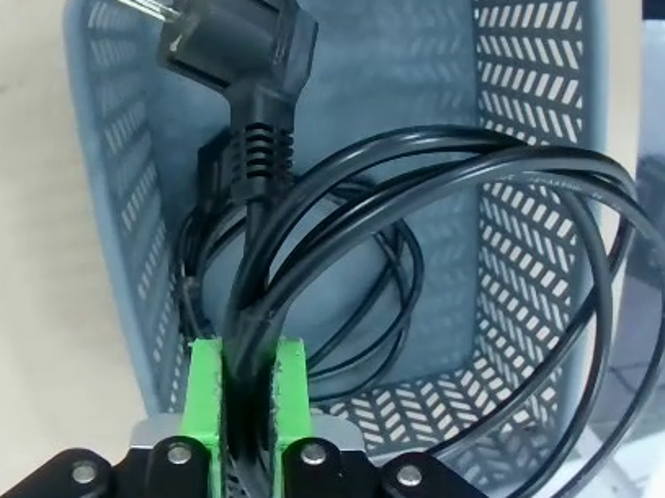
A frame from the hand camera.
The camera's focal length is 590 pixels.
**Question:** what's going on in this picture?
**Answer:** a gripper with green fingertips is holding a bundled black power cable over a blue-grey plastic basket that has another black cable in it.

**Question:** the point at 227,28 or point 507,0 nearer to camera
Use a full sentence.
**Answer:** When the point at 227,28 and point 507,0 are compared by distance to the camera, the closer is the point at 227,28.

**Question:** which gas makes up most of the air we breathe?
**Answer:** nitrogen

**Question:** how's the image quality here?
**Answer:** it's bright enough to see things clearly, but a bit soft and grainy.

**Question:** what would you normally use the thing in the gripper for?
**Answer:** it's used to connect an electrical device to mains power.

